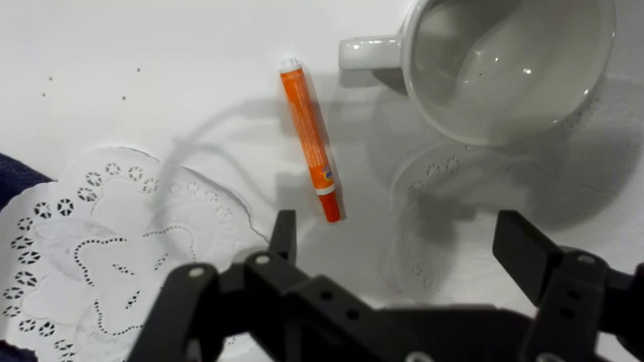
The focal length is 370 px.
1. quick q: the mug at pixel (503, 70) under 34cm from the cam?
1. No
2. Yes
2
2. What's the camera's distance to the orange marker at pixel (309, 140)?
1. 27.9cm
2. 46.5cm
1
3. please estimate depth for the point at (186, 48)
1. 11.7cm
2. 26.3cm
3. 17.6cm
2
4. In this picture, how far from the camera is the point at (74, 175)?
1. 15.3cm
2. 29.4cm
2
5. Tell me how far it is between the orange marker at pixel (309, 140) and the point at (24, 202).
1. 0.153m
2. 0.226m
2
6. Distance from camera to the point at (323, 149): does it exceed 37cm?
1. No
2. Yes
1
